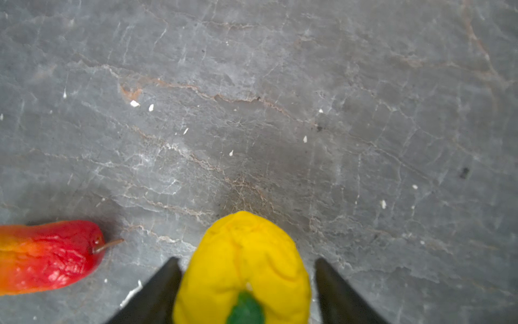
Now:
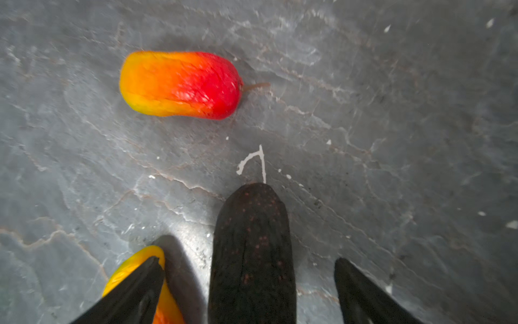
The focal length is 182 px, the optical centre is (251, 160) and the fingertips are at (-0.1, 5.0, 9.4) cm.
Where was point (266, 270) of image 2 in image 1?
out of view
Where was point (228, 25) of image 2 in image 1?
[92, 167]
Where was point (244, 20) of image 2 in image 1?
[106, 161]
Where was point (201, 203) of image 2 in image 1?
out of view
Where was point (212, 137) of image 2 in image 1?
[90, 283]
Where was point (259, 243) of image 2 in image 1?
out of view
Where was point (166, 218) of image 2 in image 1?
out of view
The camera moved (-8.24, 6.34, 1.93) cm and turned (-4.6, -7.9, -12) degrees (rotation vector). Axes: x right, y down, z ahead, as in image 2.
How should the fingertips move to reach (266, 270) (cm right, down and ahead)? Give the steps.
In image 1: out of view, so can't triangulate
Depth by eye ≈ 8.4 cm
Right of the camera ≈ 0.7 cm
Down from the camera ≈ 4.8 cm
Offset = (right, down, depth) - fingertips = (0.7, 4.8, 8.4) - (-0.1, 5.0, 9.4) = (0.8, -0.2, -1.0) cm
Between the fingers? yes
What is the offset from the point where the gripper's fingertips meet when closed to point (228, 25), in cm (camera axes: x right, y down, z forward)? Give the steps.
In image 1: (92, 167)
Lens distortion: small, but non-square pixels can throw off triangulation
Depth by eye ≈ 13.4 cm
Right of the camera ≈ -1.7 cm
Down from the camera ≈ -9.3 cm
Offset = (right, down, depth) - fingertips = (-1.7, -9.3, 13.4) - (-0.1, 5.0, 9.4) = (-1.6, -14.3, 4.0) cm
Between the fingers? no
